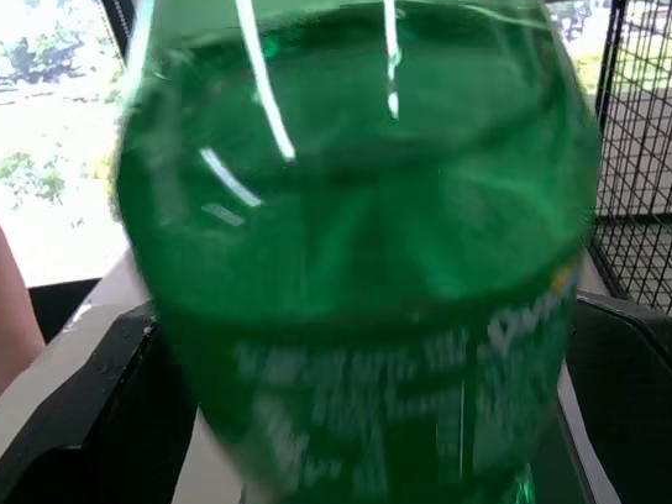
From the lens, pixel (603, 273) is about 27cm away.
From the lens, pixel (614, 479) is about 8cm away.
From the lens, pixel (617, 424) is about 7cm away.
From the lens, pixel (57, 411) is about 6cm away.
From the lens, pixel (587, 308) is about 8cm away.
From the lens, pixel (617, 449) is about 7cm away.
